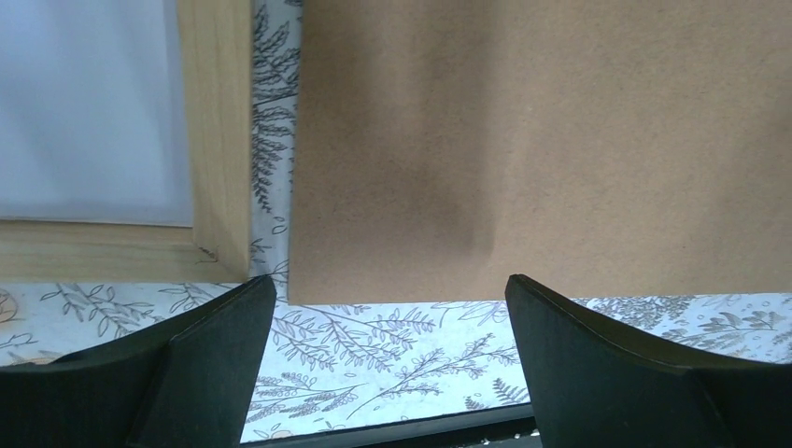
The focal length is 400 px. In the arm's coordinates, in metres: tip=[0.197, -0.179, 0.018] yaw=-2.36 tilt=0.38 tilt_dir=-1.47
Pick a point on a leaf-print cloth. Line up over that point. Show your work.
Leaf-print cloth: pixel (370, 364)
Going straight down, the gripper lands at: (386, 264)
Gap right in the picture ≈ -0.008 m
Gap up in the picture ≈ -0.060 m
Picture right, in the arm's axes = (cos(yaw), sin(yaw)) = (cos(-2.36), sin(-2.36)) = (-0.710, -0.704)
Picture up, in the arm's axes = (-sin(yaw), cos(yaw)) = (0.704, -0.710)
Move = gap right × picture right + gap up × picture up = -0.008 × (-0.710, -0.704) + (-0.060) × (0.704, -0.710) = (-0.037, 0.048) m
Goal = tip + move = (0.197, -0.179) + (-0.037, 0.048) = (0.160, -0.131) m
Distance to move = √((-0.037)² + 0.048²) = 0.061 m
Lined up already (within 0.02 m)? 0.061 ≥ 0.02, so no
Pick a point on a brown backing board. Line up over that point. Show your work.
Brown backing board: pixel (545, 139)
Going straight down, the gripper lands at: (386, 264)
Gap right in the picture ≈ 0.058 m
Gap up in the picture ≈ 0.047 m
Picture right, in the arm's axes = (cos(yaw), sin(yaw)) = (cos(-2.36), sin(-2.36)) = (-0.710, -0.704)
Picture up, in the arm's axes = (-sin(yaw), cos(yaw)) = (0.704, -0.710)
Move = gap right × picture right + gap up × picture up = 0.058 × (-0.710, -0.704) + 0.047 × (0.704, -0.710) = (-0.008, -0.074) m
Goal = tip + move = (0.197, -0.179) + (-0.008, -0.074) = (0.189, -0.253) m
Distance to move = √((-0.008)² + (-0.074)²) = 0.074 m
Lined up already (within 0.02 m)? 0.074 ≥ 0.02, so no
